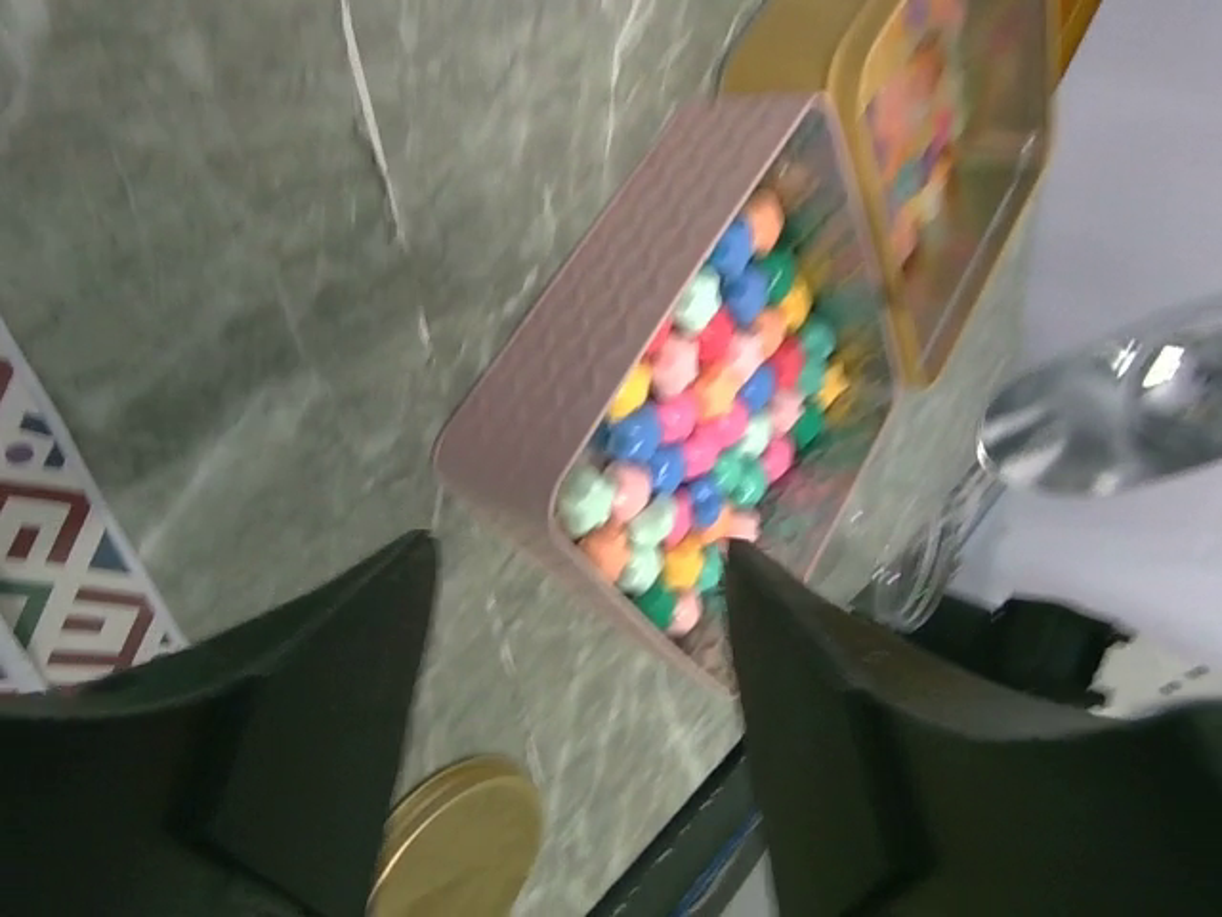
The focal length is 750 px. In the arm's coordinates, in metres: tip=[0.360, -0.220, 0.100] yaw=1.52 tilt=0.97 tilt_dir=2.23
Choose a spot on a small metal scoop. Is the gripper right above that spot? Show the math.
Small metal scoop: at (1117, 415)
Where the gripper would land: (352, 457)
Gap right in the image ≈ 0.175 m
Gap up in the image ≈ 0.007 m
Image right, in the arm's axes = (cos(yaw), sin(yaw)) = (cos(1.52), sin(1.52)) = (0.051, 0.999)
Image up, in the arm's axes = (-sin(yaw), cos(yaw)) = (-0.999, 0.051)
Move = gap right × image right + gap up × image up = 0.175 × (0.051, 0.999) + 0.007 × (-0.999, 0.051) = (0.002, 0.175) m
Goal = tip + move = (0.360, -0.220) + (0.002, 0.175) = (0.362, -0.045) m
Length of the move = √(0.002² + 0.175²) = 0.175 m
Lined up (within 0.02 m)? 0.175 ≥ 0.02, so no
